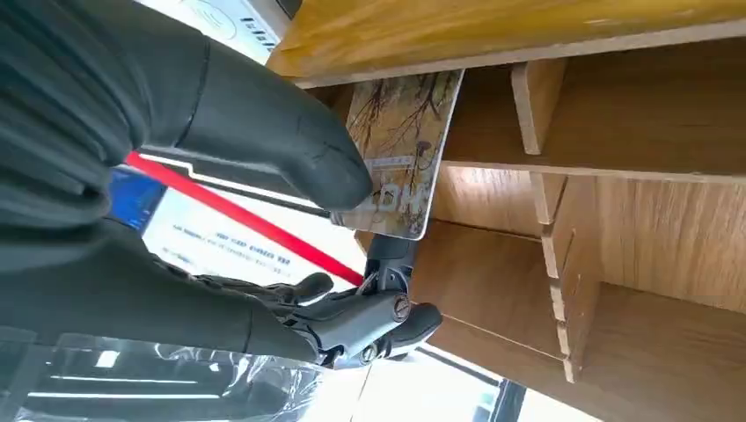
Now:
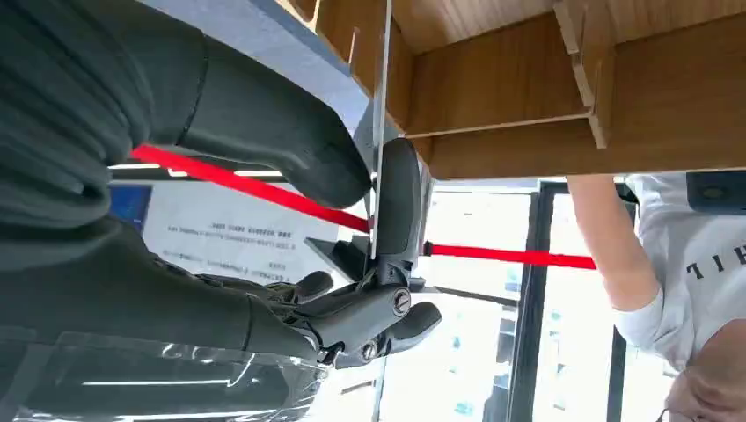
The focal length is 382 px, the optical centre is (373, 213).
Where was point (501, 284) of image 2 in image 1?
hidden
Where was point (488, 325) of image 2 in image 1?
[465, 399]
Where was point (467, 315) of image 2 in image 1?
[446, 383]
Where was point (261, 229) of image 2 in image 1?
[262, 250]
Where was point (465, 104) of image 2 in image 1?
[460, 284]
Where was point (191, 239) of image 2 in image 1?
[192, 243]
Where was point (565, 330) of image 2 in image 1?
out of view
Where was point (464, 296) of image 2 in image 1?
[446, 363]
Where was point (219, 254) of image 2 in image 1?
[215, 264]
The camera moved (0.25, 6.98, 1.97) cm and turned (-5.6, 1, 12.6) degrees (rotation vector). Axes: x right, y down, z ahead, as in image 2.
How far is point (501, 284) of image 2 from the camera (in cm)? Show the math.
In image 1: hidden, so can't triangulate
Estimated depth ≈ 334.0 cm
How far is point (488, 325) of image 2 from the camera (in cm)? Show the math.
In image 1: (465, 399)
Lens distortion: small
Corrected for the turn = (465, 399) rotated by (5.6, -1, -12.6) degrees = (487, 332)
Parallax in y = 332 - 325 = 7 px, too small to triangulate
Estimated depth ≈ 331.8 cm
